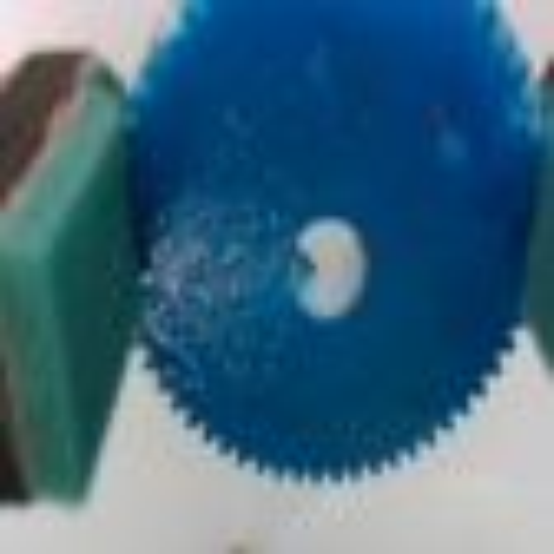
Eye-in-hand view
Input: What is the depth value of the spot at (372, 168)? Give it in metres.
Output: around 0.092 metres
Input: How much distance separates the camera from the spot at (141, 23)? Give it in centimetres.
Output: around 23.7 centimetres
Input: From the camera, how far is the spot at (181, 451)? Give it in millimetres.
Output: around 271 millimetres
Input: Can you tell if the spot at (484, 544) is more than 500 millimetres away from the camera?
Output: no
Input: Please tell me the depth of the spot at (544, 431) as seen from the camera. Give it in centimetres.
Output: around 29.0 centimetres
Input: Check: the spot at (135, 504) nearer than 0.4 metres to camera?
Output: yes
